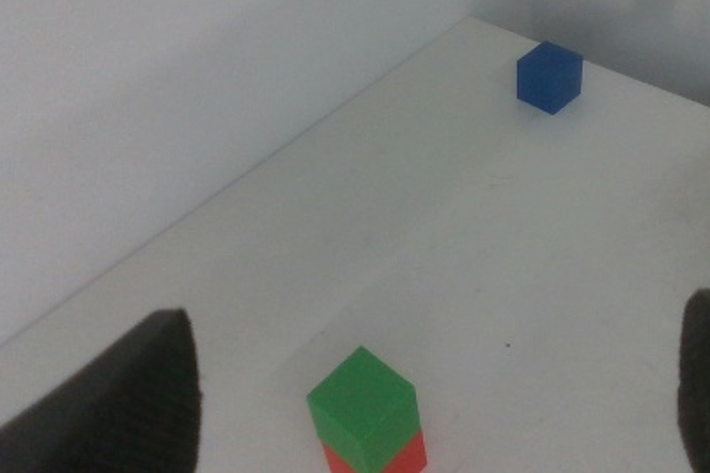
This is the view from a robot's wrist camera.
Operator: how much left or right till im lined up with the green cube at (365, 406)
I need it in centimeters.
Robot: 3.7 left
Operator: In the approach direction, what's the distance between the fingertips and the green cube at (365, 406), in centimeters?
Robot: 30.8
